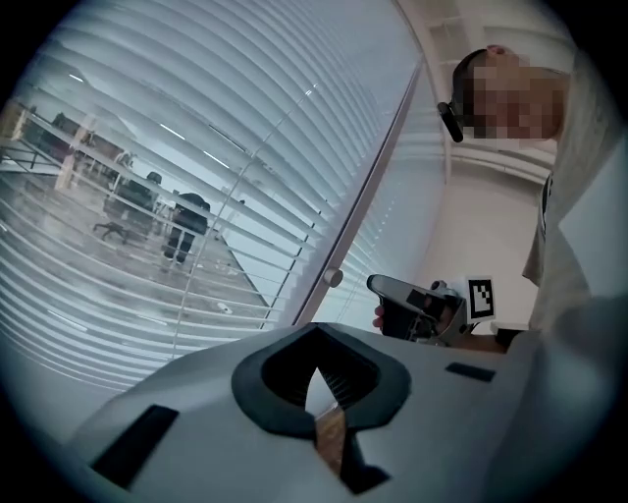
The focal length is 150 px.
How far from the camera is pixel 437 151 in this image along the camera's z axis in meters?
0.66

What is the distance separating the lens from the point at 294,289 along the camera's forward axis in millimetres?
229

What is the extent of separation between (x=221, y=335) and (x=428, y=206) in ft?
3.43

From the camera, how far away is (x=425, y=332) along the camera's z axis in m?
0.18

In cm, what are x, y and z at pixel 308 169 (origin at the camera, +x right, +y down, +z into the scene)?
(-0.8, -10.9, 18.4)

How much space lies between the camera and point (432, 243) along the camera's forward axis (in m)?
1.20

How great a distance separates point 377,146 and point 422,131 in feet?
1.49

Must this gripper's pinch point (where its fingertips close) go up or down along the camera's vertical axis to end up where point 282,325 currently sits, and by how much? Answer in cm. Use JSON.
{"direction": "down", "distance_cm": 7.0}

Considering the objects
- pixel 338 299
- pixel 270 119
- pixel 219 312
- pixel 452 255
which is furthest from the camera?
pixel 452 255

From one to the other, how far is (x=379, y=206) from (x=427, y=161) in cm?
54.3

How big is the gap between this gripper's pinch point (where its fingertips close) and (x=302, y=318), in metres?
0.13

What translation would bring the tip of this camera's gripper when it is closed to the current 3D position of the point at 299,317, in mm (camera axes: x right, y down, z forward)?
(-32, 53, 111)

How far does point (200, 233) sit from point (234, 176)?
70 mm

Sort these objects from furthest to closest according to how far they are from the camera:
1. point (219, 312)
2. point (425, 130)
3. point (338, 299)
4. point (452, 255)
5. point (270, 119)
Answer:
point (452, 255) → point (425, 130) → point (338, 299) → point (219, 312) → point (270, 119)

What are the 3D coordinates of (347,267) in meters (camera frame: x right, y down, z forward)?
(0.071, 0.037, 0.312)

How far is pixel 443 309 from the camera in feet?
0.56

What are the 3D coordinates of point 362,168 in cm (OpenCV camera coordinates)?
(8.7, -15.1, 24.5)

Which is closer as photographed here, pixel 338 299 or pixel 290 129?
pixel 290 129

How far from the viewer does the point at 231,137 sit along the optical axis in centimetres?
11.1

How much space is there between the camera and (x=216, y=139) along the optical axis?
0.10 m

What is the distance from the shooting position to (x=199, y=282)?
0.468 feet

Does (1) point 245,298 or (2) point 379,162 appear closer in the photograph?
(1) point 245,298

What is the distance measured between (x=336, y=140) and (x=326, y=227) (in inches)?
5.36

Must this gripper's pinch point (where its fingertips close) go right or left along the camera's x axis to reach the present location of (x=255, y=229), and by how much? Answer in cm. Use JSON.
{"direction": "left", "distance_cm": 8.0}

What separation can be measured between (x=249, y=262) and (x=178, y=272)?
84mm

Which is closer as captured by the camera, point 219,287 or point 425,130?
point 219,287

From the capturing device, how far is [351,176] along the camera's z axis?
23.8 cm
